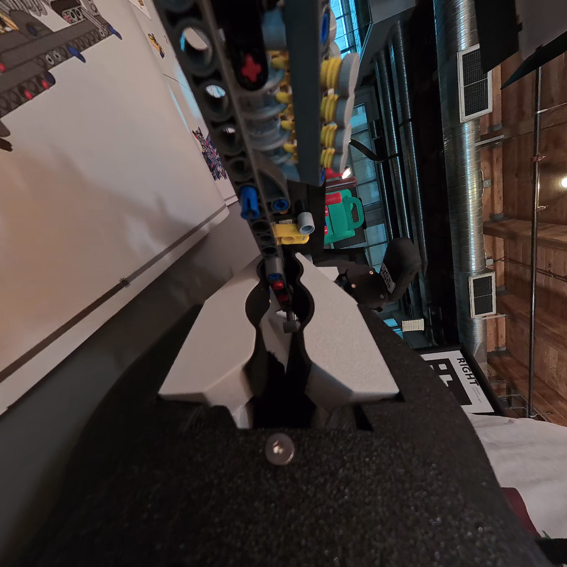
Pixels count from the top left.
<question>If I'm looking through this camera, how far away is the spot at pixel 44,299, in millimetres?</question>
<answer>77 mm</answer>
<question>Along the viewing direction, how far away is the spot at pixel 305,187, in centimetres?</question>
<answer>9.8 cm</answer>
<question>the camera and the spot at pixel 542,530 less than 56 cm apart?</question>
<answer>yes</answer>
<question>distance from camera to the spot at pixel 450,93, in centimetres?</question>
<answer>284.5 cm</answer>
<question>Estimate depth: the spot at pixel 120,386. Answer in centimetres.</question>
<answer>6.6 cm</answer>
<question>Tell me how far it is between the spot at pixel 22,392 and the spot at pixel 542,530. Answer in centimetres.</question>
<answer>42.6 cm</answer>
